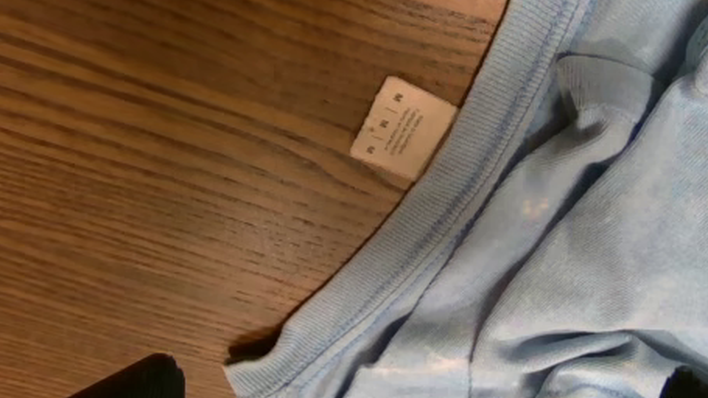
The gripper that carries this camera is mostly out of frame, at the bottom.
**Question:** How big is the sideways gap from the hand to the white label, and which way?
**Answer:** 0.3 cm left

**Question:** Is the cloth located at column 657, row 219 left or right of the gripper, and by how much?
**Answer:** 6.8 cm right

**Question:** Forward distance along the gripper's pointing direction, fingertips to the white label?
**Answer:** about 7.2 cm

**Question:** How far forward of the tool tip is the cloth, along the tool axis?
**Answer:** about 5.8 cm

